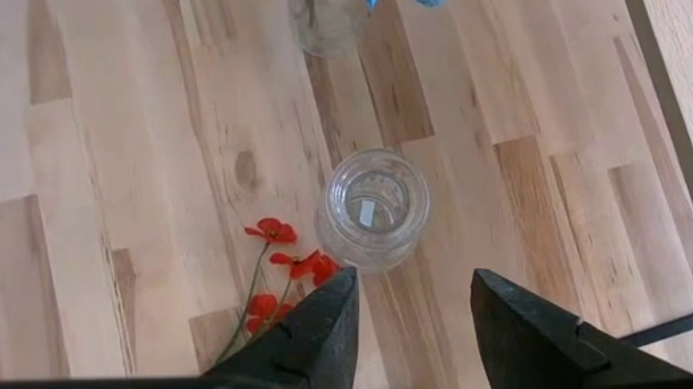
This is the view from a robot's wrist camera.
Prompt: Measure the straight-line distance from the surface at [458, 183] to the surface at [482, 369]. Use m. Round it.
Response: It comes to 0.15 m.

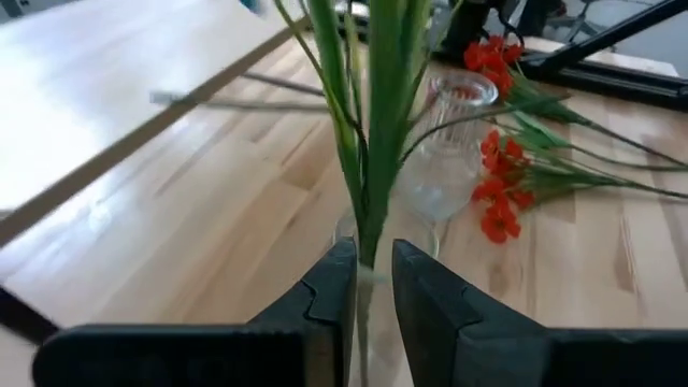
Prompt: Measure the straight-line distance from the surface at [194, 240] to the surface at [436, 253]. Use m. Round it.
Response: It comes to 0.23 m.

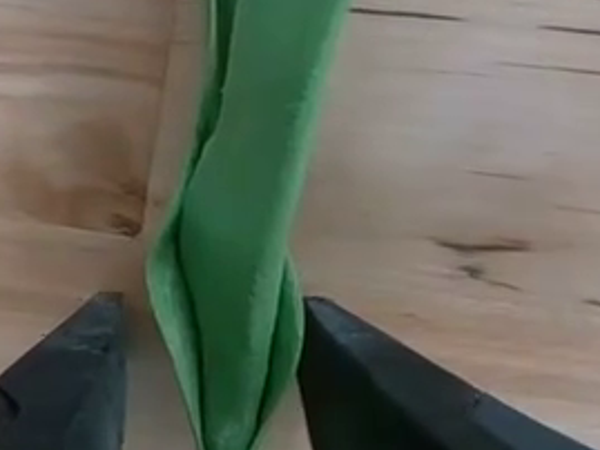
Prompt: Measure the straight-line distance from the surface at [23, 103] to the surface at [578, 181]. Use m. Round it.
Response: It comes to 0.07 m.

